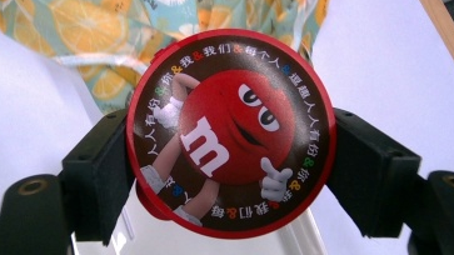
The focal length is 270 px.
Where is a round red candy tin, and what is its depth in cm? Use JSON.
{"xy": [232, 126], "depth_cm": 8.1}
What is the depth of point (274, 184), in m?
0.081
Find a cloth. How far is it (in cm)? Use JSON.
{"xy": [95, 9], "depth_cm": 19.1}
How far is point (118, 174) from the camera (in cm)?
7.7
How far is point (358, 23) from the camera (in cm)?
30.1
